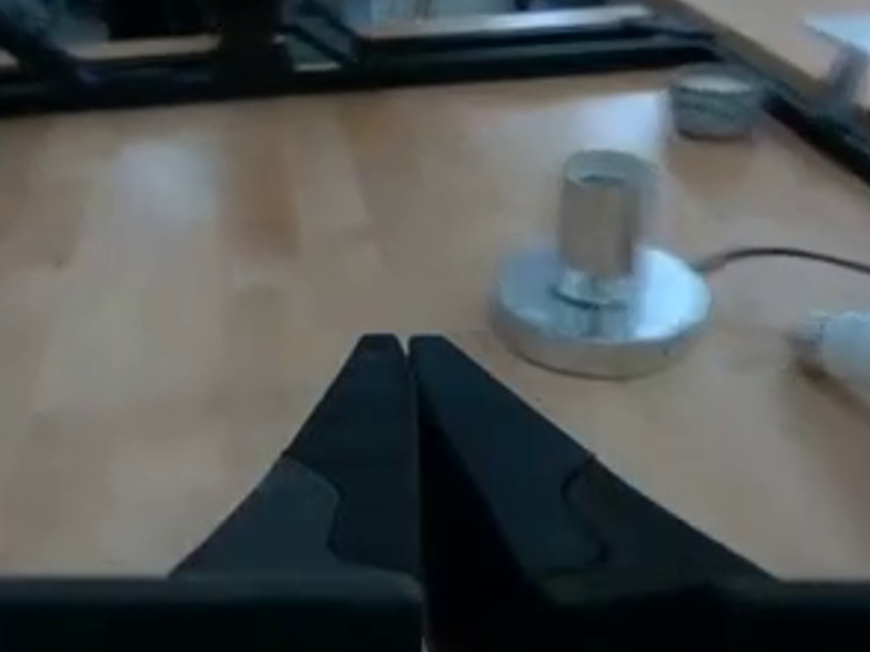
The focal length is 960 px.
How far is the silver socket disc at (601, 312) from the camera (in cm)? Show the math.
Actual size ~ 9.4 cm
Edge pixels: (493, 312), (706, 312)
Size in the image = 706 - 493 = 213 px
Depth = focal length * actual size / size in the image = 960 * 9.4 / 213 = 42.4 cm
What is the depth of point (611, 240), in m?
0.418
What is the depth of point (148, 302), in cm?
49.0
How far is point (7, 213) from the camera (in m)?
0.589
